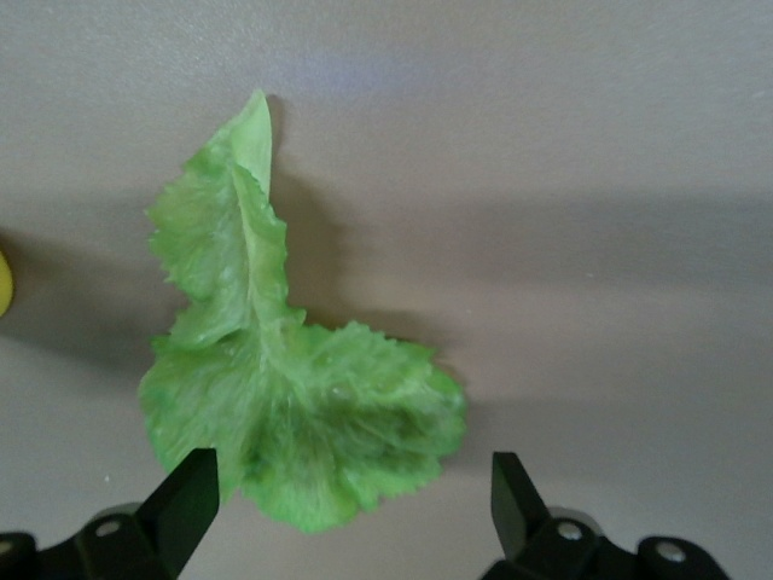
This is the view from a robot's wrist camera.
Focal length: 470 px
Query: Give the two-axis move, ignoring depth, that centers the gripper on the green lettuce leaf at <326, 422>. [centimeters]
Result: 1.3 centimeters to the left and 0.7 centimeters up
Query: Looking down the gripper's axis, how far ahead of the tips is the green lettuce leaf at <326, 422> (centimeters)?
Result: 1.8 centimeters
